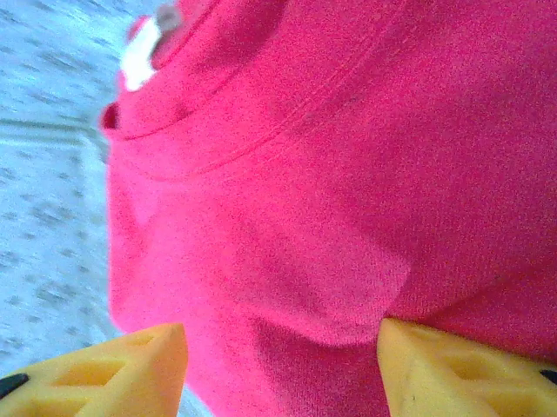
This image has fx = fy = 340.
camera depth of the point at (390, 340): 8 centimeters.
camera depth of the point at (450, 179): 8 centimeters.
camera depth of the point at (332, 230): 10 centimeters.
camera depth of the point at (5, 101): 41 centimeters.
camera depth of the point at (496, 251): 7 centimeters.
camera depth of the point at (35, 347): 47 centimeters.
